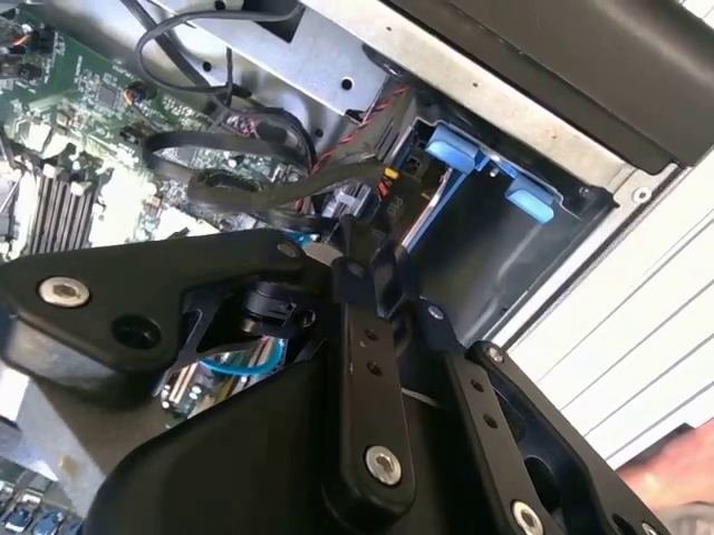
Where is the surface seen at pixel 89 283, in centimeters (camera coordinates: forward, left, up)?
(7.3, 4.4, -0.3)

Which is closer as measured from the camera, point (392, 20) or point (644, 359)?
point (392, 20)

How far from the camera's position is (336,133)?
0.289 m

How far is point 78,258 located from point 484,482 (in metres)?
0.078

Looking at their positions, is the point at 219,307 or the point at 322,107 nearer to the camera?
the point at 219,307

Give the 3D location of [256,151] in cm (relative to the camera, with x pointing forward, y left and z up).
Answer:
(29.0, 6.5, 7.5)

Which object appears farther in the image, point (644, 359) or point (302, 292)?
point (644, 359)

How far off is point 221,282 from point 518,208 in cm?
15.6

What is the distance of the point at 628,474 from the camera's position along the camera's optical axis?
0.598 metres

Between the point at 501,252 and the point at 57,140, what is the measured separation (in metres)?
0.304

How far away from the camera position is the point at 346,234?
0.471 feet

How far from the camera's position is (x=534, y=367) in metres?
0.368

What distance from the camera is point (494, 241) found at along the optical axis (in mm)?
212

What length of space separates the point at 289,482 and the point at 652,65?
0.437 ft

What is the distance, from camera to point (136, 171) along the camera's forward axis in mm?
309

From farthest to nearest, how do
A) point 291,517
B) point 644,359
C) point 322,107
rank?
1. point 644,359
2. point 322,107
3. point 291,517

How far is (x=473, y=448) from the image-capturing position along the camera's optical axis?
7.7 centimetres

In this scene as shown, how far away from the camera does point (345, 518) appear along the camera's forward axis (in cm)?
6.2

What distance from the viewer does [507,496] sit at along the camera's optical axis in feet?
0.226

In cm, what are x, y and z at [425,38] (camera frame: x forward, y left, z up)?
(11.9, -1.9, 6.1)

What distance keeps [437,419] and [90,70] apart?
1.017 ft

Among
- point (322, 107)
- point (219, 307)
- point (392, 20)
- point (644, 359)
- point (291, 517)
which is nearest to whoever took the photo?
point (291, 517)
